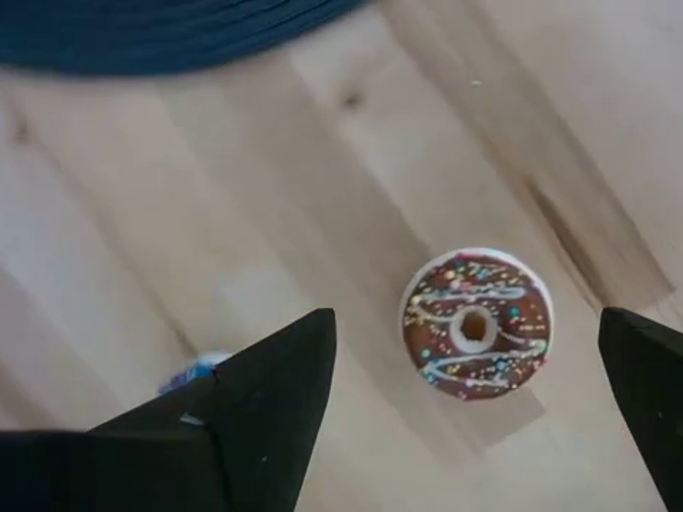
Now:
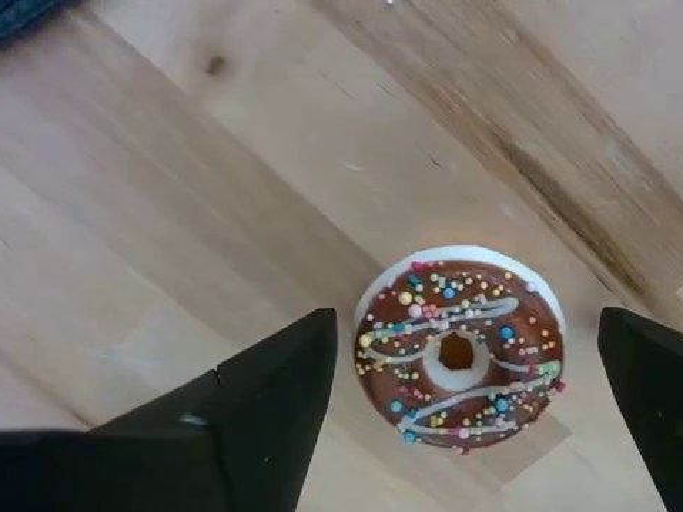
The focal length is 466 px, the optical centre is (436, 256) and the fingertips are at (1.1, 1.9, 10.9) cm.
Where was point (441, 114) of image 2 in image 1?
[494, 161]
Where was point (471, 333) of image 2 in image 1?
[488, 310]
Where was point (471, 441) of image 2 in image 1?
[473, 390]
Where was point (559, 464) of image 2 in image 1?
[534, 438]
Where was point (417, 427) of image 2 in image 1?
[437, 371]
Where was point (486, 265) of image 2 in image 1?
[508, 263]
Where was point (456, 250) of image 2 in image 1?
[489, 251]
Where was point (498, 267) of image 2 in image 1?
[515, 266]
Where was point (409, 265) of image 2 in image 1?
[456, 254]
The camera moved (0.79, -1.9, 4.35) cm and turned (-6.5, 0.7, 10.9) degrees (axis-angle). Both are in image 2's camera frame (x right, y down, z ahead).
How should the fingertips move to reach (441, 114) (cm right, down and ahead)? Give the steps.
Same point in image 1: (494, 161)
Lens distortion: small
With the camera's turn undone = (494, 161) rotated by (6.5, -0.7, -10.9) degrees = (465, 96)
Shift in x = 465 - 441 = 24 px
Pixels from centre = 465 - 436 = 29 px
Depth = (focal length * move right - pixels from centre * move ahead) / shift = (466 * 0.79 - 29 * 4.35) / 24 = (368.14 - 126.15) / 24 = 241.99 / 24 = 10.1 cm
Right of the camera = (x - centre x) * depth / focal length = (441 - 436) * 10.1 / 466 = 0.1 cm
Down from the camera = (y - centre y) * depth / focal length = (114 - 256) * 10.1 / 466 = -3.1 cm
Offset = (right, down, depth) - fingertips = (0.1, -3.1, 10.1) - (1.1, 1.9, 10.9) = (-1.0, -5.0, -0.8) cm
If I closed now, would that point be between the fingertips? no
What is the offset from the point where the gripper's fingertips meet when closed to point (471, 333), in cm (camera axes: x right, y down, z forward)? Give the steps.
Same point in image 1: (488, 310)
Lens distortion: small
With the camera's turn undone = (488, 310) rotated by (6.5, -0.7, -10.9) degrees = (486, 247)
Shift in y = 247 - 333 = -86 px
Pixels from centre = 247 - 256 = -9 px
Depth = (focal length * move down - pixels from centre * move ahead) / shift = (466 * (-1.9) - (-9) * 4.35) / (-86) = (-885.4 - (-39.15)) / (-86) = -846.25 / (-86) = 9.8 cm
Right of the camera = (x - centre x) * depth / focal length = (471 - 436) * 9.8 / 466 = 0.7 cm
Down from the camera = (y - centre y) * depth / focal length = (333 - 256) * 9.8 / 466 = 1.6 cm
Offset = (right, down, depth) - fingertips = (0.7, 1.6, 9.8) - (1.1, 1.9, 10.9) = (-0.4, -0.3, -1.1) cm
If I closed now, would that point be between the fingertips? yes
